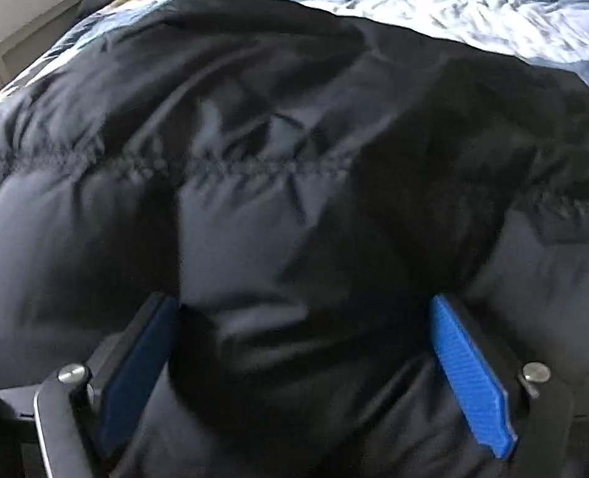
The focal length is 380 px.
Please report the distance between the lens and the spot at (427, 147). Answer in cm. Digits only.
13.2

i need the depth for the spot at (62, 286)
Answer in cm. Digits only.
11.7

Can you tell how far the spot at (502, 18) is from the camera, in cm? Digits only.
47.3

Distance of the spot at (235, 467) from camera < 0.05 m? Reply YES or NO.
NO

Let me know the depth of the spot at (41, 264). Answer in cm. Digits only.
11.9

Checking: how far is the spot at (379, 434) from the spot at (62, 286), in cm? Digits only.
11.5

